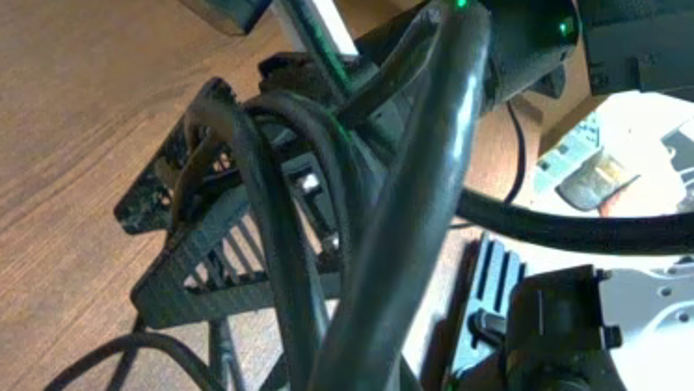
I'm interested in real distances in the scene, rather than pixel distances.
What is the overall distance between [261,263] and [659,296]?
268 mm

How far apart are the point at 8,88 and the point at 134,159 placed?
0.111m

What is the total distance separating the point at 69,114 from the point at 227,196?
0.362m

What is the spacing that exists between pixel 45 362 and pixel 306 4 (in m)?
0.283

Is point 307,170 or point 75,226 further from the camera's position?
point 75,226

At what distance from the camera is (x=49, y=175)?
444 mm

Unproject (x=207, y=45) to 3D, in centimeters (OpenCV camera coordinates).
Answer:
(-14.5, -15.6, 61.9)

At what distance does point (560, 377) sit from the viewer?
37.1cm

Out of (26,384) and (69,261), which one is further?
(69,261)

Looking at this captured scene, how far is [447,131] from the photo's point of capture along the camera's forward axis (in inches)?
2.82

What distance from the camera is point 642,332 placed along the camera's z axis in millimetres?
349

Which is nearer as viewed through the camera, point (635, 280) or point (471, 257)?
point (635, 280)

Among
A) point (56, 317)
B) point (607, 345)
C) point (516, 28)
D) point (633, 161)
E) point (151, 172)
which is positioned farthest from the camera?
point (633, 161)

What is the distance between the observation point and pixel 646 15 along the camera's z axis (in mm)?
215

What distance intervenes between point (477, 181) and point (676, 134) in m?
2.188

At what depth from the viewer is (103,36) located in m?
0.554

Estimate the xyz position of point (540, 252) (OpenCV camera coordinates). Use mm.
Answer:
(216, 62, 677)

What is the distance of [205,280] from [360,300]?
131mm

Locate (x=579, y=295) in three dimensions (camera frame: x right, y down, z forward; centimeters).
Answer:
(14.6, 6.2, 38.3)

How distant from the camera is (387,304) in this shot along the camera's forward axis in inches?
2.70

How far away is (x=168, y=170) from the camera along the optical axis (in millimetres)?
271

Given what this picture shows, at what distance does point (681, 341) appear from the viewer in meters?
0.344

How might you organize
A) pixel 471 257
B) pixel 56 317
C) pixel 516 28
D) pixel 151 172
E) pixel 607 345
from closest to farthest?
pixel 516 28, pixel 151 172, pixel 607 345, pixel 56 317, pixel 471 257
